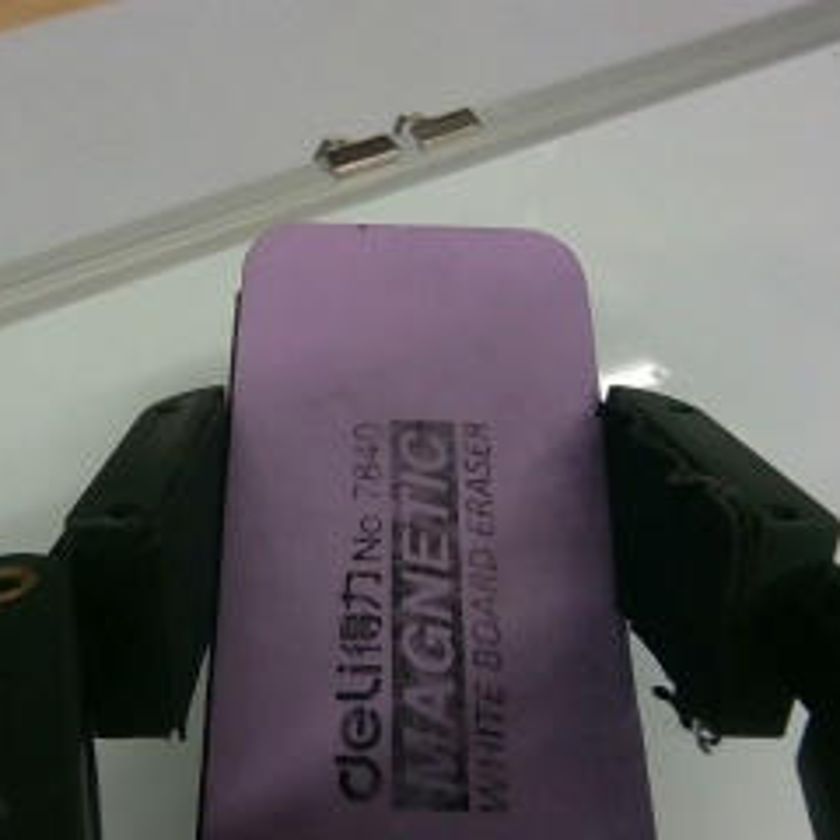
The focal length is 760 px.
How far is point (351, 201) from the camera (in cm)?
19.7
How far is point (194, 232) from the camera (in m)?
0.193
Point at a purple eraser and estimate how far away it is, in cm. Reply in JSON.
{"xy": [421, 705], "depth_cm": 7.7}
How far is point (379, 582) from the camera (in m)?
0.082
